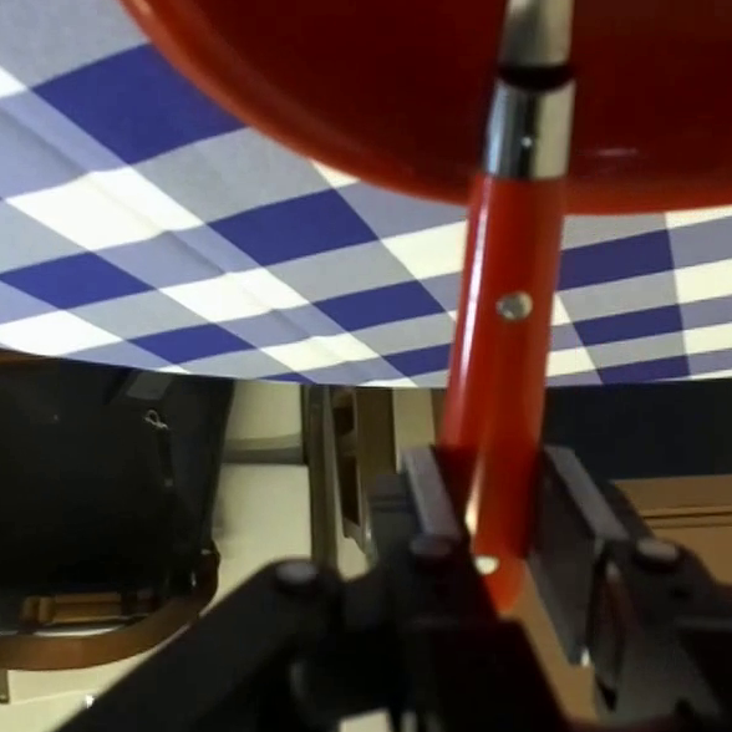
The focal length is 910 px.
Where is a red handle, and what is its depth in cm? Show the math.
Location: (491, 431)
Edges: (448, 387), (542, 397)
Apparent size = √((542 − 448)² + (397 − 387)²) = 95 px
Physical size ≈ 1.6 cm
Depth = focal length × physical size / apparent size = 910 × 1.6 / 95 = 15.3 cm
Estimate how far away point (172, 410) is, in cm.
106.7
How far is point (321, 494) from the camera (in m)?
1.287
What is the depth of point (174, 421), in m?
1.075
